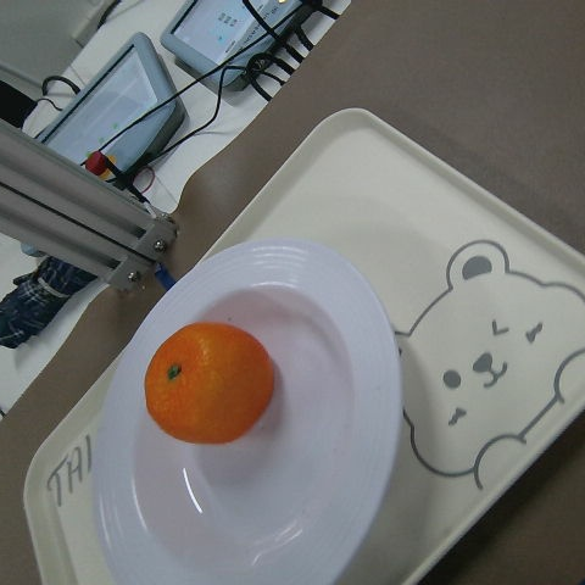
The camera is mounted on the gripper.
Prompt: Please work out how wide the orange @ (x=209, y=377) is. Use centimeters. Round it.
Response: 7 centimeters

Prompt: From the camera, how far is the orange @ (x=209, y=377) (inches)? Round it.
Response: 12 inches

